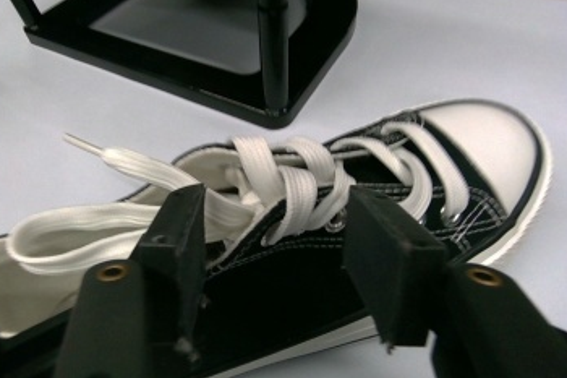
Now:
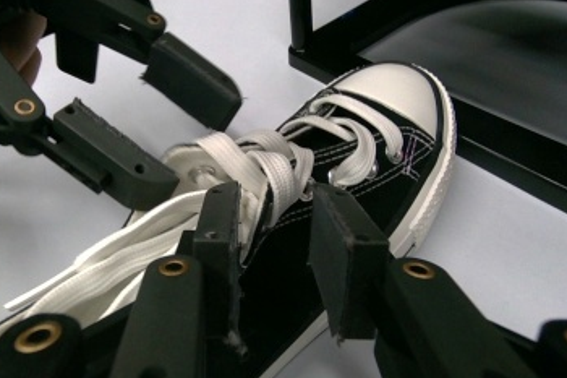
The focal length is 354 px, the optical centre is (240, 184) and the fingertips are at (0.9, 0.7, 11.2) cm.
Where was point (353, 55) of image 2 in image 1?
[85, 28]
